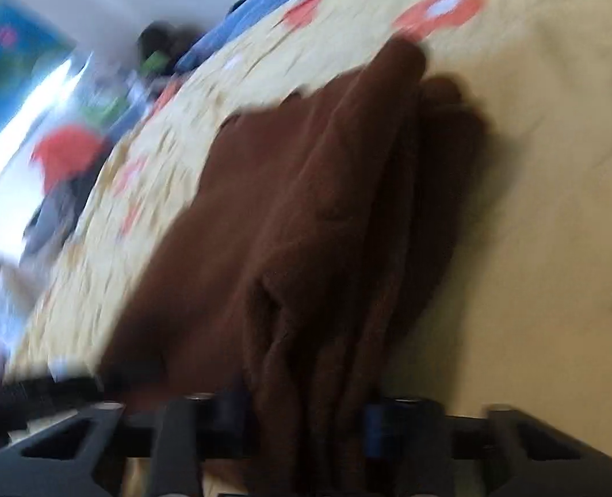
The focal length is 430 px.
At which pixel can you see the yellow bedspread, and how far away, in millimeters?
[594, 239], 119 millimeters

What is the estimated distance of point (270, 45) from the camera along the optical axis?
1.749ft

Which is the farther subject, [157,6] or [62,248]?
[157,6]

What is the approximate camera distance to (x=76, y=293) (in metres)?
0.535

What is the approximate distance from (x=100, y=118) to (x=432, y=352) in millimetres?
2603

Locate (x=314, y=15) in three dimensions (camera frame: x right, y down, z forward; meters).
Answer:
(0.011, -0.301, 0.496)

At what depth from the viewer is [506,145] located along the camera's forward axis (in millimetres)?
168

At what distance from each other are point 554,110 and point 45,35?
9.845 ft

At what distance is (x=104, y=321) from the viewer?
39.3 centimetres

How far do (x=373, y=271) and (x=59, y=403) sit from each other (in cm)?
22.9

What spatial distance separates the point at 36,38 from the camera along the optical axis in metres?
2.113

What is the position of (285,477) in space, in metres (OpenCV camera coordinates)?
(-0.006, 0.062, 0.105)

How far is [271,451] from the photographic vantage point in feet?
0.348

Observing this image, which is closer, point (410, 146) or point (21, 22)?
point (410, 146)

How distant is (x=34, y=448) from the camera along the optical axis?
0.063 m

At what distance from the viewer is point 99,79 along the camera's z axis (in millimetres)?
2266

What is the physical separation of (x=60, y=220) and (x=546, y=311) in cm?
112.3

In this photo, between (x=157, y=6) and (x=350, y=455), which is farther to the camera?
(x=157, y=6)
